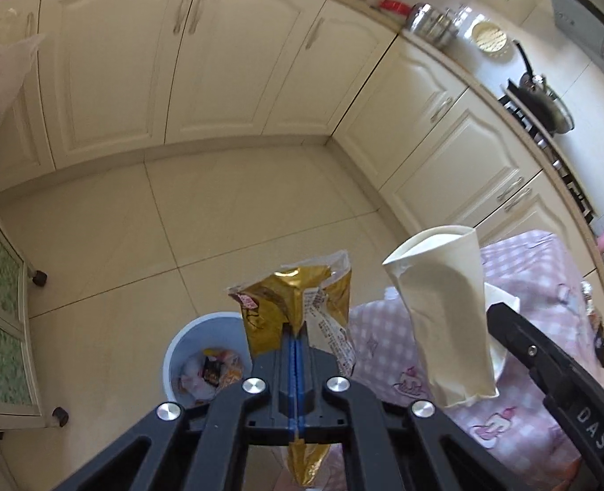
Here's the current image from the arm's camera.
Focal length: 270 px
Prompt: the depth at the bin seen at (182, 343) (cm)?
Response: Maybe 45.6 cm.

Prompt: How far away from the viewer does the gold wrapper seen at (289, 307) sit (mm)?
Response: It's 112 mm away.

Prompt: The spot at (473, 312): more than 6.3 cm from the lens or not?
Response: yes

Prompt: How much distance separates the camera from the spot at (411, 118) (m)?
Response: I'd estimate 1.016 m.

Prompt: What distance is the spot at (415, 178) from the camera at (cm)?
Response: Close to 109.3 cm.

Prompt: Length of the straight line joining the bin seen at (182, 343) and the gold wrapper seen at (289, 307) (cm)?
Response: Straight line: 43.7 cm.

